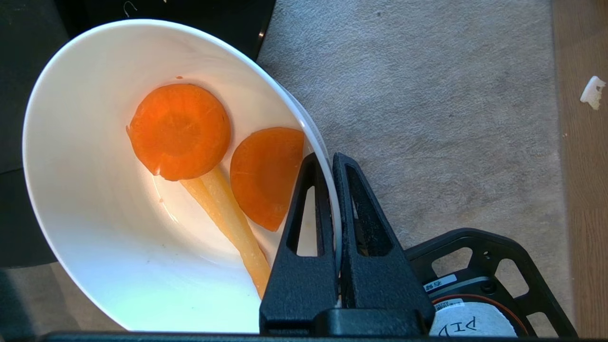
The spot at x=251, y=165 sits 13.5 cm from the camera.
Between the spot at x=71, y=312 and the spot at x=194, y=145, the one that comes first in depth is the spot at x=194, y=145.
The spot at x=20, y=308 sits 104.3 cm from the camera.
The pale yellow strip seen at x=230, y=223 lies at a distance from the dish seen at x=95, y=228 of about 5.8 cm.
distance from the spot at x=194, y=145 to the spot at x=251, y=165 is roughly 2.6 cm
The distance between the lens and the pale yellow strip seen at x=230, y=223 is 14.2 cm.
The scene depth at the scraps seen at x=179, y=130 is 13.3 cm.
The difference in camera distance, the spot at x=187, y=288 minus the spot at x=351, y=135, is -60.9 cm.
